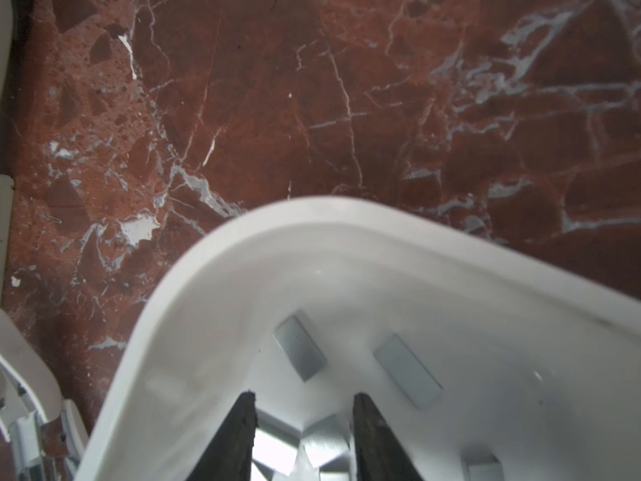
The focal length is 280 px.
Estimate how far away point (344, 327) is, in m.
0.121
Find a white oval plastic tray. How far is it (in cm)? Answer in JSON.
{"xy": [194, 277], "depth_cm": 6.9}
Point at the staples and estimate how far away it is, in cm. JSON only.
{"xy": [300, 351], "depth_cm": 12.1}
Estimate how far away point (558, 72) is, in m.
0.121
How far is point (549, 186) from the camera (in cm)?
11.8
